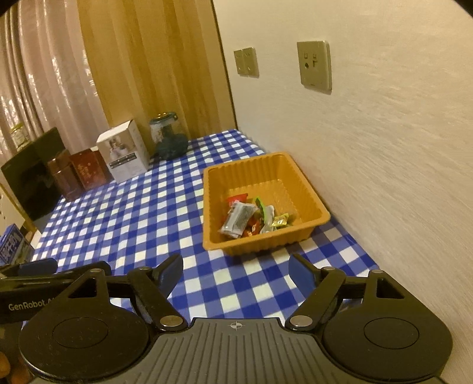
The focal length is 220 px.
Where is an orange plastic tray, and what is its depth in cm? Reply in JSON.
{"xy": [273, 177], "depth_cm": 56.5}
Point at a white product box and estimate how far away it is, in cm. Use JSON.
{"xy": [122, 148], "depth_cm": 67.9}
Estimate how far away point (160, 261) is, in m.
0.425
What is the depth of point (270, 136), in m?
0.625
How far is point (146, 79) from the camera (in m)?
0.687
